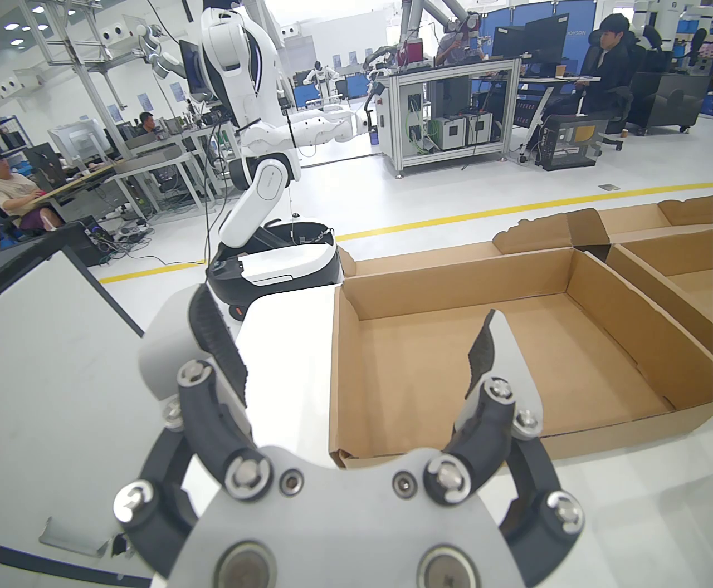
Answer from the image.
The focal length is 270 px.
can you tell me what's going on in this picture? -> a two-fingered gripper is held over a white table beside an open, empty cardboard box, with a white robot and people at desks in the background.
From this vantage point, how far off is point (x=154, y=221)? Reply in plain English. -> The range from the camera to point (x=154, y=221) is 322 centimetres.
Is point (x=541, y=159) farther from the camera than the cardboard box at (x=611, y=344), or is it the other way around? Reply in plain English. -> Of point (x=541, y=159) and the cardboard box at (x=611, y=344), the one with the larger depth is point (x=541, y=159).
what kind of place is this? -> a robotics lab or workshop
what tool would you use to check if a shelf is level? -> a spirit level
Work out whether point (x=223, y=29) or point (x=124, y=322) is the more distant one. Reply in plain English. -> Between point (x=223, y=29) and point (x=124, y=322), the one lying at greater depth is point (x=223, y=29).
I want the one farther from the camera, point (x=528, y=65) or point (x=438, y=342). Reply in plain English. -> Ranking point (x=528, y=65) and point (x=438, y=342) by depth, the farther comes out as point (x=528, y=65).
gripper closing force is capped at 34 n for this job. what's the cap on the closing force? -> 34 n
